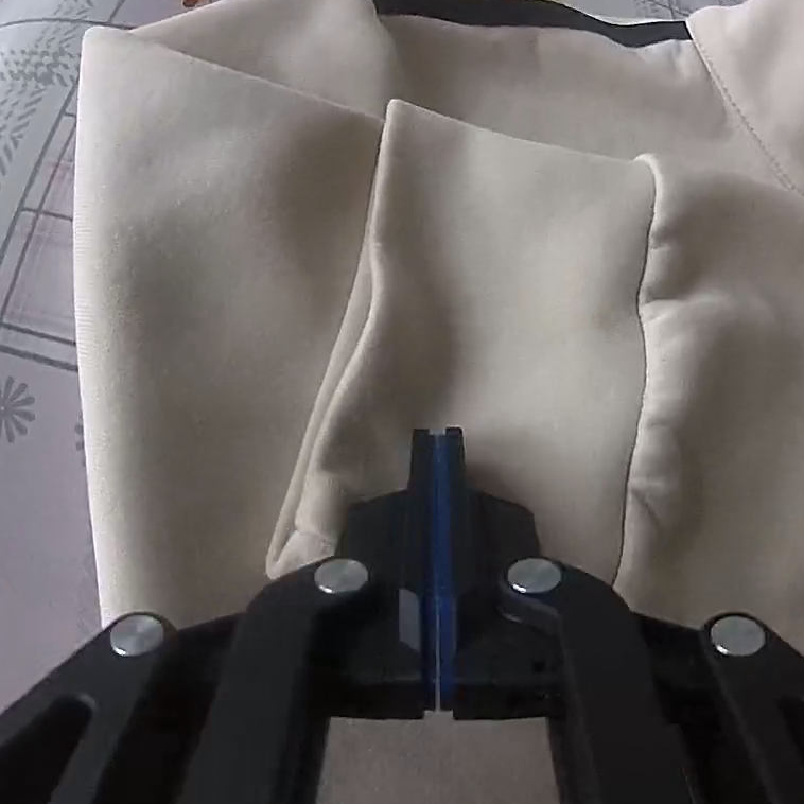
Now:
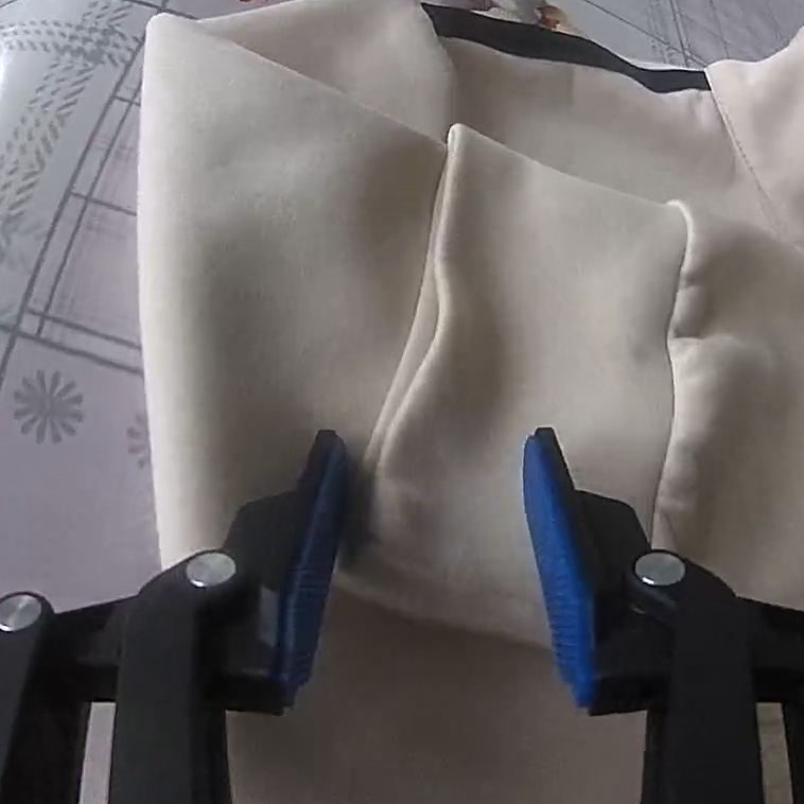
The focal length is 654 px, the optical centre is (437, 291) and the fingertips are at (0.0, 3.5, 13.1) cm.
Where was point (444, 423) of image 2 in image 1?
[383, 409]
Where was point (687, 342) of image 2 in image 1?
[662, 305]
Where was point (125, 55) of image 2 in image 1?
[73, 74]
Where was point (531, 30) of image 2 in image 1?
out of view
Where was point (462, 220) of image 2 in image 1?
[398, 195]
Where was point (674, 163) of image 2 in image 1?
[654, 119]
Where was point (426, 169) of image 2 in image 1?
[363, 147]
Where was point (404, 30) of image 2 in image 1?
[342, 12]
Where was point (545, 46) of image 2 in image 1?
[505, 12]
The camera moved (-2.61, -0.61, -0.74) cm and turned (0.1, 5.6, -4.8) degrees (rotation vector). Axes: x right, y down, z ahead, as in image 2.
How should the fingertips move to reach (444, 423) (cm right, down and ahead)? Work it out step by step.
In image 1: (383, 409)
Lens distortion: small
Without the rotation = (383, 409) rotated by (-0.1, -5.6, 4.8) degrees = (308, 404)
Shift in x = 308 − 444 = -136 px
Pixels from centre = 308 − 437 = -129 px
Depth = (focal length × move right − pixels from centre × move ahead) ÷ shift = (654 × (-2.61) − (-129) × (-0.74)) ÷ (-136) = (-1706.94 − 95.46) ÷ (-136) = -1802.4 ÷ (-136) = 13.3 cm
Right of the camera = (x − centre x) × depth ÷ focal length = (444 − 437) × 13.3 ÷ 654 = 0.1 cm
Down from the camera = (y − centre y) × depth ÷ focal length = (423 − 291) × 13.3 ÷ 654 = 2.7 cm
Offset = (right, down, depth) − fingertips = (0.1, 2.7, 13.3) − (0.0, 3.5, 13.1) = (0.1, -0.8, 0.2) cm
Would the fingertips close on that exact spot? yes
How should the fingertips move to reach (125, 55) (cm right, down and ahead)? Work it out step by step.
In image 1: (73, 74)
Lens distortion: too large to triangulate
Depth ≈ 14.7 cm
Right of the camera ≈ -8.0 cm
Down from the camera ≈ -6.1 cm
Offset = (right, down, depth) − fingertips = (-8.0, -6.1, 14.7) − (0.0, 3.5, 13.1) = (-8.0, -9.6, 1.6) cm
Would the fingertips close on that exact spot? no
